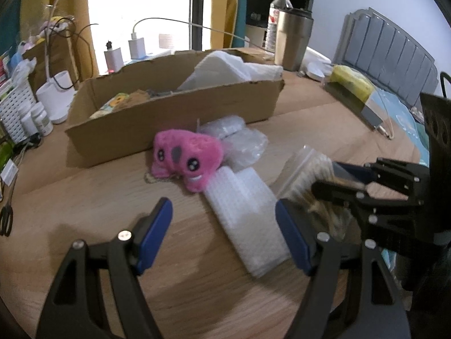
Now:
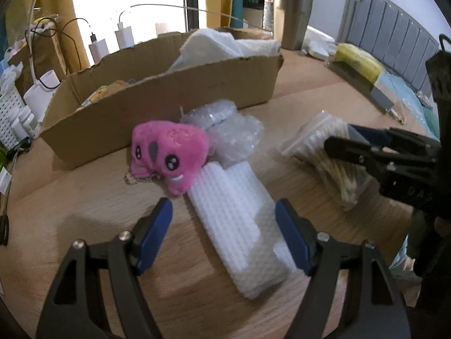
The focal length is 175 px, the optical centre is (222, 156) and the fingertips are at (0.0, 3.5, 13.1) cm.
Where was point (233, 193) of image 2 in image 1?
[242, 192]
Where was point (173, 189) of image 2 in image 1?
[192, 187]
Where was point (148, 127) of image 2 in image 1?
[170, 134]
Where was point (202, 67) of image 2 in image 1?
[219, 88]
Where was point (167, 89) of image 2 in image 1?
[187, 103]
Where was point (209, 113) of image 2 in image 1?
[222, 126]
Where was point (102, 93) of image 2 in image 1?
[123, 100]
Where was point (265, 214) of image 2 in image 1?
[270, 210]
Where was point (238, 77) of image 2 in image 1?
[247, 97]
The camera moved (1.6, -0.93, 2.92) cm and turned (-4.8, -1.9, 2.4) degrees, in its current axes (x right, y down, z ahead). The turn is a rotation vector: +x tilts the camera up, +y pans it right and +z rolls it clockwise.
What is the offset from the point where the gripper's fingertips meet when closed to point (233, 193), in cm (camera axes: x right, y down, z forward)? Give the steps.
In image 1: (242, 192)
Lens distortion: small
Without the rotation = (242, 192) rotated by (4.8, 1.9, -2.4) degrees = (249, 176)
Parallax in y = 176 - 193 = -17 px
Pixels from centre = 176 - 156 = 20 px
Depth = (focal length * move down - pixels from centre * move ahead) / parallax = (175 * (-0.93) - 20 * 2.92) / (-17) = (-162.75 - 58.4) / (-17) = -221.15 / (-17) = 13.0 cm
Right of the camera = (x - centre x) * depth / focal length = (233 - 222) * 13.0 / 175 = 0.8 cm
Down from the camera = (y - centre y) * depth / focal length = (193 - 156) * 13.0 / 175 = 2.7 cm
Offset = (right, down, depth) - fingertips = (0.8, 2.7, 13.0) - (0.0, 3.5, 13.1) = (0.8, -0.8, -0.1) cm
Between the fingers? yes
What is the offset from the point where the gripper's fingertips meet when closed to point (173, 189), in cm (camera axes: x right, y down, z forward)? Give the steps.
In image 1: (192, 187)
Lens distortion: small
Without the rotation = (192, 187) rotated by (4.8, 1.9, -2.4) degrees = (199, 173)
Parallax in x = 199 - 173 = 26 px
Pixels from centre = 199 - 222 = -23 px
Depth = (focal length * move right - pixels from centre * move ahead) / parallax = (175 * 1.6 - (-23) * 2.92) / 26 = (280 - (-67.16)) / 26 = 347.16 / 26 = 13.4 cm
Right of the camera = (x - centre x) * depth / focal length = (173 - 222) * 13.4 / 175 = -3.8 cm
Down from the camera = (y - centre y) * depth / focal length = (189 - 156) * 13.4 / 175 = 2.5 cm
Offset = (right, down, depth) - fingertips = (-3.8, 2.5, 13.4) - (0.0, 3.5, 13.1) = (-3.8, -1.0, 0.3) cm
Between the fingers? maybe
